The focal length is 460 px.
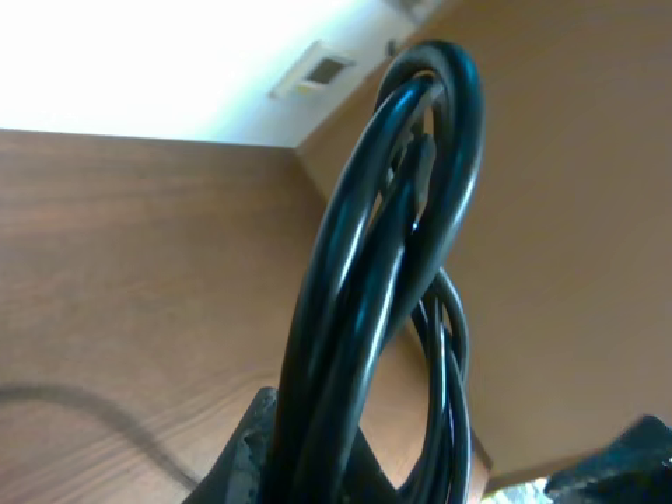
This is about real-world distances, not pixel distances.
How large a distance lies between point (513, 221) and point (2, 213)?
0.804 meters

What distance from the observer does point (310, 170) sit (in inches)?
41.73

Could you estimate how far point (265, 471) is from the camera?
0.204ft

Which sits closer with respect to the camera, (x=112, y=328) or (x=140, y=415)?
(x=140, y=415)

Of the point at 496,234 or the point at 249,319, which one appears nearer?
the point at 249,319

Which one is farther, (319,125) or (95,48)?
(319,125)

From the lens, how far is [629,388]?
823 mm

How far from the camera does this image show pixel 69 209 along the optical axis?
533 millimetres

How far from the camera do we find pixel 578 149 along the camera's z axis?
81.0 cm

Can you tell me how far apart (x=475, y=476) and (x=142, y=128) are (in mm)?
859

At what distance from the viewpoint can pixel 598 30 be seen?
0.773m

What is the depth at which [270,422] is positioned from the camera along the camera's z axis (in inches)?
3.02

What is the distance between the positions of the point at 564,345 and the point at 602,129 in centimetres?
38.6

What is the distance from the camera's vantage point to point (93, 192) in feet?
1.878

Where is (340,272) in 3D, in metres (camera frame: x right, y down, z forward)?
(0.001, 0.003, 0.072)

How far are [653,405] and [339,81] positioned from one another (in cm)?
81.1

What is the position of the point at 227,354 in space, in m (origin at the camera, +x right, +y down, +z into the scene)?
(-0.143, 0.135, 0.590)

